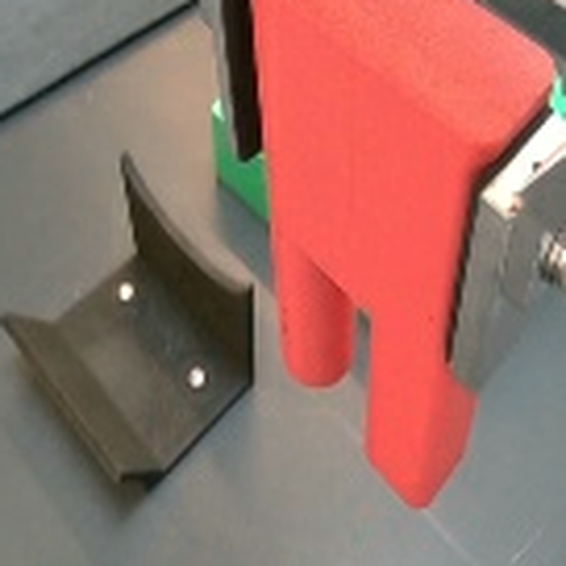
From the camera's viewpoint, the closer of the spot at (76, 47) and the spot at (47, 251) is the spot at (47, 251).
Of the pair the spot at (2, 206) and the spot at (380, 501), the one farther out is the spot at (2, 206).
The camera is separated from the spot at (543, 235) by 4.0 inches.
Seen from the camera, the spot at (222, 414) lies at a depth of 16.7 inches.
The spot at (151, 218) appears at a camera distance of 17.2 inches.
